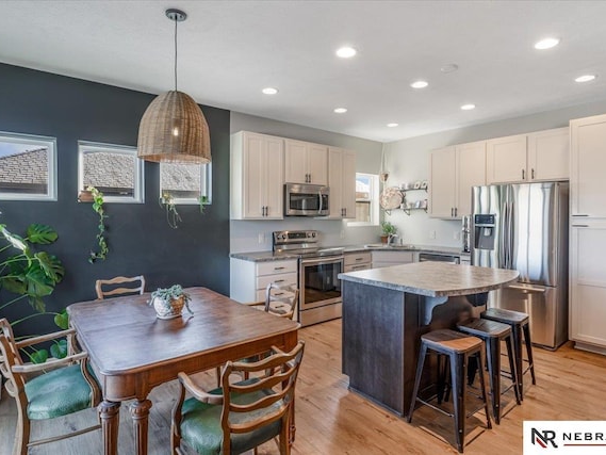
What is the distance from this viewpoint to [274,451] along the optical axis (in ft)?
7.13

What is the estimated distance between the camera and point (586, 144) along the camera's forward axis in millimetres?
3569

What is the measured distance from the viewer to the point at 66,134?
11.3ft

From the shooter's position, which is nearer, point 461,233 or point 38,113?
point 38,113

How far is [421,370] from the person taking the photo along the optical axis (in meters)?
2.37

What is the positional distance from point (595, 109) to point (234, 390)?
4.73m

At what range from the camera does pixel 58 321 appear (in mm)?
3081

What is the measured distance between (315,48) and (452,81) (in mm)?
1476

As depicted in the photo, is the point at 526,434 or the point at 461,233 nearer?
the point at 526,434

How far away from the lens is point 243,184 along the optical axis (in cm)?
436

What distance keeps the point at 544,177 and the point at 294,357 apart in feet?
12.8

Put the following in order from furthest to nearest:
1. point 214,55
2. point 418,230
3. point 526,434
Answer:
point 418,230 → point 214,55 → point 526,434

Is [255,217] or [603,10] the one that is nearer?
[603,10]

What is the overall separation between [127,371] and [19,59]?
3.00m

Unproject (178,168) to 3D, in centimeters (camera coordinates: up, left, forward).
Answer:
(67, 141, 419)

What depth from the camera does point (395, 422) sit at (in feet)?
7.99

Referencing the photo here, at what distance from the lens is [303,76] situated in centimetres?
338

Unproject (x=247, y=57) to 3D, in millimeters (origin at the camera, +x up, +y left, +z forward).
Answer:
(1382, 447, 2973)

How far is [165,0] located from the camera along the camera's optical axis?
7.24ft

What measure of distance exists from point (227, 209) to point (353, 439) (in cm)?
301

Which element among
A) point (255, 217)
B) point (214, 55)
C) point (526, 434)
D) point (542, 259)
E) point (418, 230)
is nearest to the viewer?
point (526, 434)

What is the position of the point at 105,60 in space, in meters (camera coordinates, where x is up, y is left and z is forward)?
(1.39, 1.63, 3.07)

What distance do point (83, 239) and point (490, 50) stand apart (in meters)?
3.91
